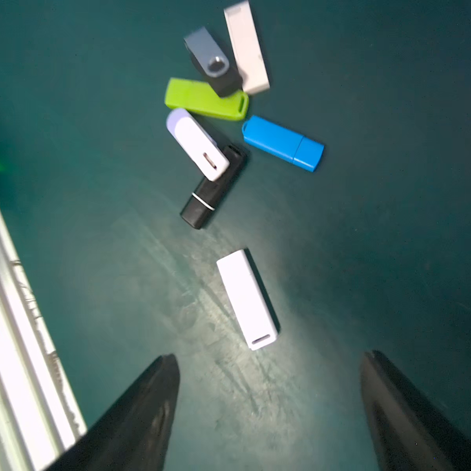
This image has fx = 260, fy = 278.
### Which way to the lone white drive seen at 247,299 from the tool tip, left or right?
left

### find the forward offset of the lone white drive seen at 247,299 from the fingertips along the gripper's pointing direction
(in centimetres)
6.8

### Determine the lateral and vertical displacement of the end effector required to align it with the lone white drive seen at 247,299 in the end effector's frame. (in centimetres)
1.1 to the left, 2.6 down

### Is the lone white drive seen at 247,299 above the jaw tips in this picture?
yes

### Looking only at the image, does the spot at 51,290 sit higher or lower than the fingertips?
higher

